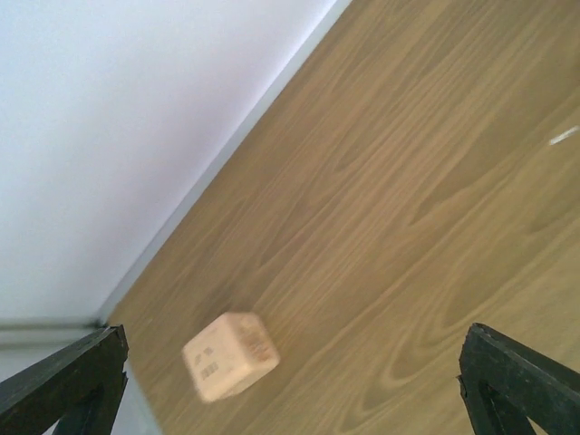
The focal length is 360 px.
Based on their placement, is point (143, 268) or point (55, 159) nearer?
point (55, 159)

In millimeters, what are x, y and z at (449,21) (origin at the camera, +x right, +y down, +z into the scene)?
(154, -191, 335)

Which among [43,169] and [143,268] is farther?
[143,268]

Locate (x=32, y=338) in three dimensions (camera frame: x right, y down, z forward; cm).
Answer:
(-30.8, 14.1, 42.3)

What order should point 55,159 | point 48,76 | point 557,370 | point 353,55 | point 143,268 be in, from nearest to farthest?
point 557,370
point 48,76
point 55,159
point 353,55
point 143,268

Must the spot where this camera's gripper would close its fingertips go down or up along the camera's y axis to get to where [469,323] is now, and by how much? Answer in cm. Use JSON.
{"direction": "down", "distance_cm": 4.4}

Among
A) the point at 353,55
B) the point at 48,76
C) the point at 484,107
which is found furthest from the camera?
the point at 353,55

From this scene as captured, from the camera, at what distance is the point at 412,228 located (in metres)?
0.308

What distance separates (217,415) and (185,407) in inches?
1.77

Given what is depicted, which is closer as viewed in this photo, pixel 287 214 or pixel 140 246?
pixel 287 214

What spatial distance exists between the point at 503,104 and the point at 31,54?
37.5 cm

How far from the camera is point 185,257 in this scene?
427mm

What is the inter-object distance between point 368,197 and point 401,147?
0.181ft

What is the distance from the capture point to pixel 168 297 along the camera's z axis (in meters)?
0.426

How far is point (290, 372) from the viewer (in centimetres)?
33.1

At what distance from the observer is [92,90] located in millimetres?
307

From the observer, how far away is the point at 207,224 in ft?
1.387

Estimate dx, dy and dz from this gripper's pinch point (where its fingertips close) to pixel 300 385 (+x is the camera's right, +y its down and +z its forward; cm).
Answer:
(1.0, 11.6, 22.9)

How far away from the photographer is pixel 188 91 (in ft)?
1.215

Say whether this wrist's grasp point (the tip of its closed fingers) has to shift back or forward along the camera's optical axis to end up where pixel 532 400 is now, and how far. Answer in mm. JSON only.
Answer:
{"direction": "back", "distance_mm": 29}

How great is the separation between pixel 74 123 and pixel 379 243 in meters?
0.293

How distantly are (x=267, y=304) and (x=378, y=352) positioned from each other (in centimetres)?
11.7

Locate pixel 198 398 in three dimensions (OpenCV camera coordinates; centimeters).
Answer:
(-9.5, 18.7, 37.2)

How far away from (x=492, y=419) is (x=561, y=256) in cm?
23.1

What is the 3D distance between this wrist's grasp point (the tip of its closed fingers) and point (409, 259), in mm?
233

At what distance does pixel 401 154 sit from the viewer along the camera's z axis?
1.078ft

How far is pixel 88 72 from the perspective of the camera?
295 mm
